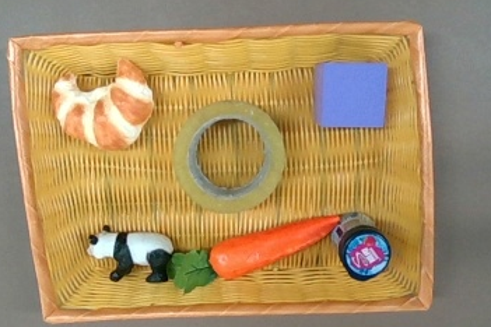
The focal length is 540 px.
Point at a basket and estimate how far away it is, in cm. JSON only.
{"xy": [80, 189], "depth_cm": 58.4}
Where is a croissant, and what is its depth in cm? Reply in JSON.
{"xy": [105, 116], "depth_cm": 52.8}
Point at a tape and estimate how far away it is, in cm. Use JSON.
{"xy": [217, 199], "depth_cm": 54.0}
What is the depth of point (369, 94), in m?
0.511
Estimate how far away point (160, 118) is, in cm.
57.8
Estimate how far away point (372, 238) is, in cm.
50.8
